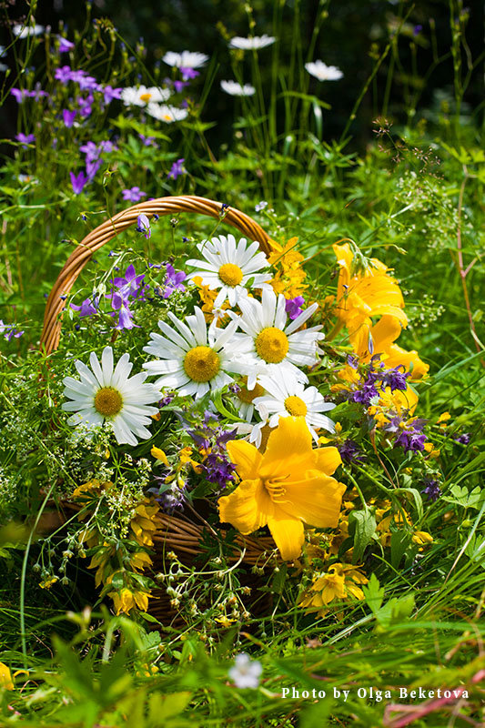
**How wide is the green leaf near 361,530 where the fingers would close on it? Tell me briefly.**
2.0 centimetres

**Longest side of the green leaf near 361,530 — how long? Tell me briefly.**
I'd put the green leaf near 361,530 at 4.1 centimetres.

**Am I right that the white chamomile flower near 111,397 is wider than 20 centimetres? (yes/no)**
no

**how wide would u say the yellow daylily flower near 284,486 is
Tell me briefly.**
Close to 9.7 centimetres.

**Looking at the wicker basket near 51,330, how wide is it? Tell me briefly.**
Something like 20.8 centimetres.

